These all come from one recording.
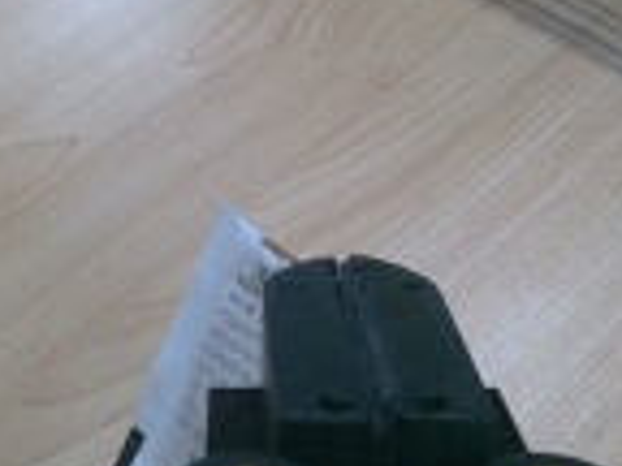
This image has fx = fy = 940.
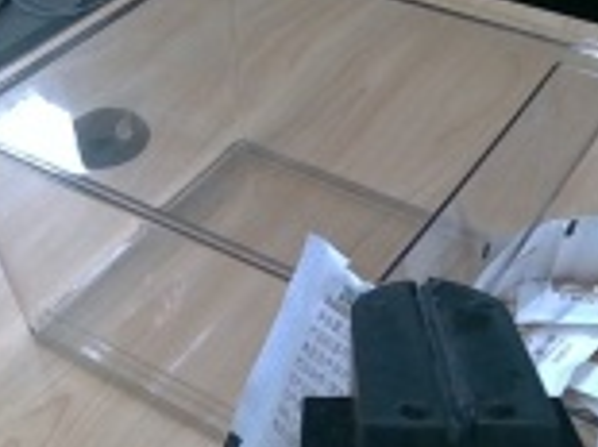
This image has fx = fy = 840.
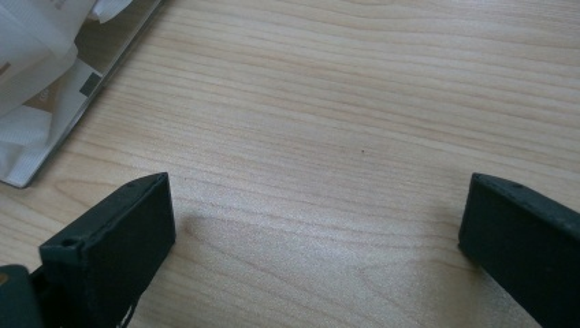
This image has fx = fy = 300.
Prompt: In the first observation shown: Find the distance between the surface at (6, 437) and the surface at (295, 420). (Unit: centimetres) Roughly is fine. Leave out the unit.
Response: 13

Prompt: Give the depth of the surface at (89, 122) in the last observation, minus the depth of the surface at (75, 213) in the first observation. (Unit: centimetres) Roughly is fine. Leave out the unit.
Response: -11

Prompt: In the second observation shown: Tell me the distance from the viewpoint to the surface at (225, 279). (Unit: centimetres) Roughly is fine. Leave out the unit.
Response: 24

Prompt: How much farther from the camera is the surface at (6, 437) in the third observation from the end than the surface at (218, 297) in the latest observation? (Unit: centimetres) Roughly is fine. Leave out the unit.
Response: 10

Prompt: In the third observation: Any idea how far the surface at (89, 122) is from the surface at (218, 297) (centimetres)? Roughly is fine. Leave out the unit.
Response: 8

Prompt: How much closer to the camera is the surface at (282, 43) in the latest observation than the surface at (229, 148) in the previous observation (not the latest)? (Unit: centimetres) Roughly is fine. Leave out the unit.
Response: 30

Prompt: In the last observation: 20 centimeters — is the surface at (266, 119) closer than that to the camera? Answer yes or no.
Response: yes

